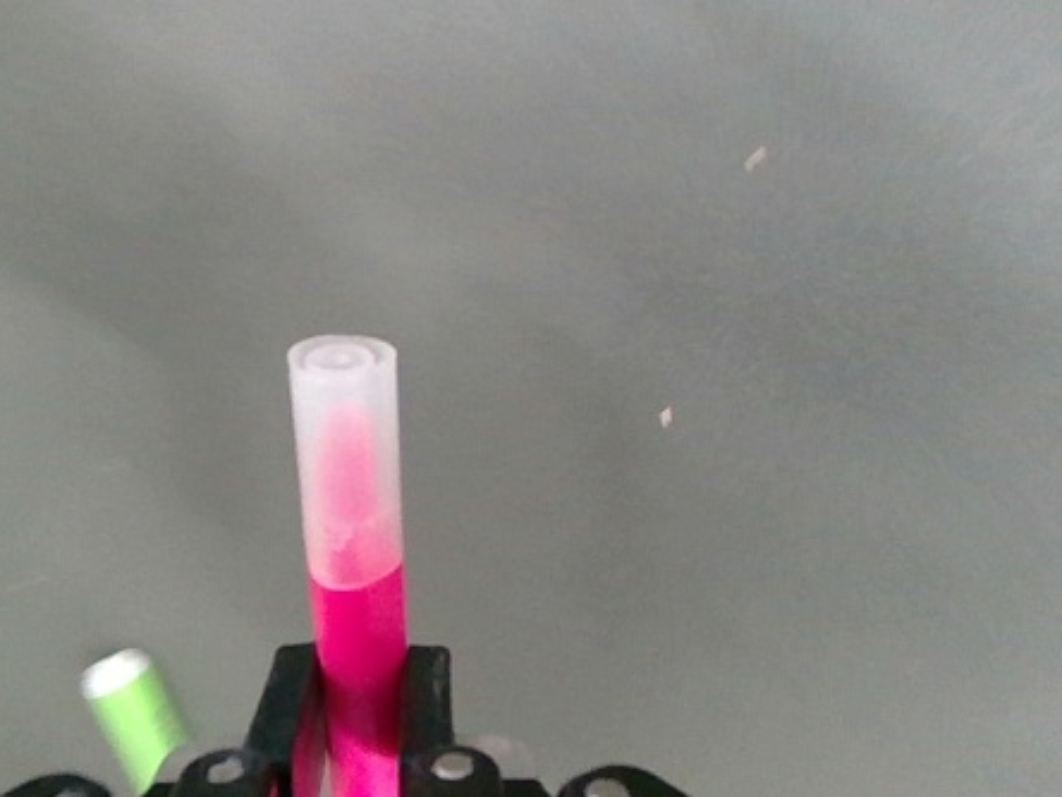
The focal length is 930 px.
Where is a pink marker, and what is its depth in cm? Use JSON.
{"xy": [338, 374], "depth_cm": 13.1}
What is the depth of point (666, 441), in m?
0.256
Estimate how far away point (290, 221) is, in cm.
24.3
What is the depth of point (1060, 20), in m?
0.191
